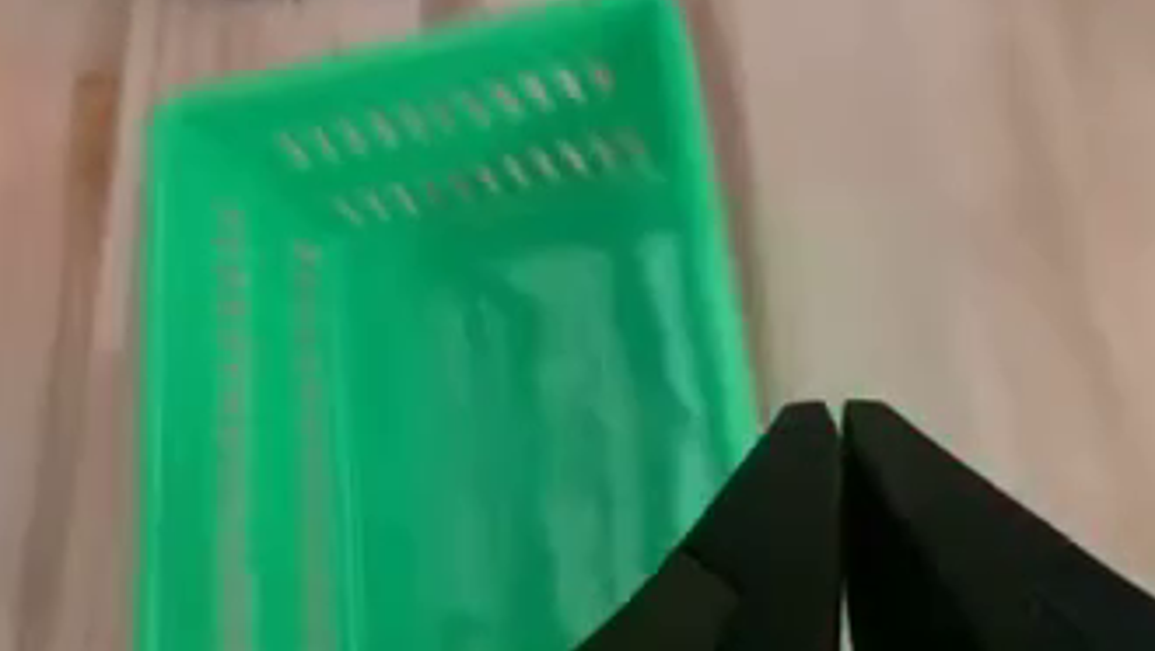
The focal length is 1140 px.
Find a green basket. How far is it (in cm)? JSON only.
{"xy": [446, 442], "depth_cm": 25.7}
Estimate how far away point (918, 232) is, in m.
0.264
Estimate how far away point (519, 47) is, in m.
0.224
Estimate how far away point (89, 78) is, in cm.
31.5
